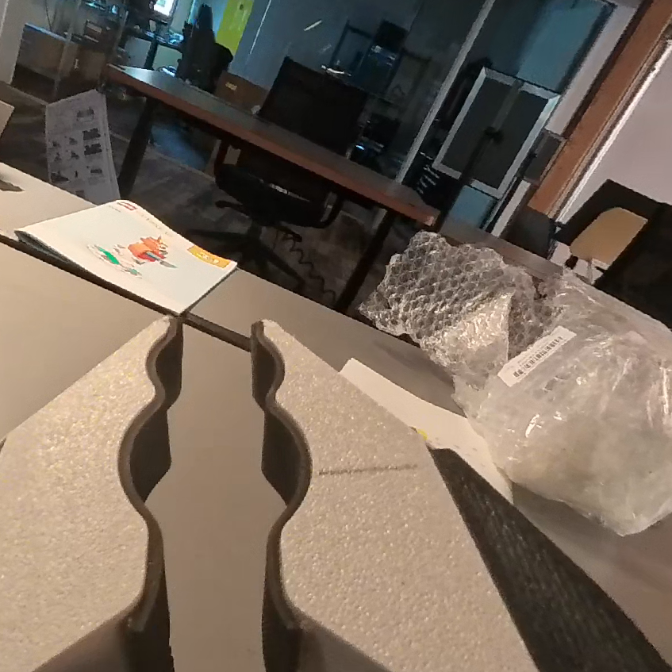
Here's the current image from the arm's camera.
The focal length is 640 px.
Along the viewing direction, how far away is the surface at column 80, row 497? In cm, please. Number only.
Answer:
8.0
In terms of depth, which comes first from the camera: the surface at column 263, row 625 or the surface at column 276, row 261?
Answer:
surface at column 263, row 625
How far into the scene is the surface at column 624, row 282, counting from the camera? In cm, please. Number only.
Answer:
197.2
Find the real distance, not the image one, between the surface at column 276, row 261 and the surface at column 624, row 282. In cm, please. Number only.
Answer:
155.3
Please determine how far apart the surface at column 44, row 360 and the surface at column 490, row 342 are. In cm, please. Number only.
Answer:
34.6
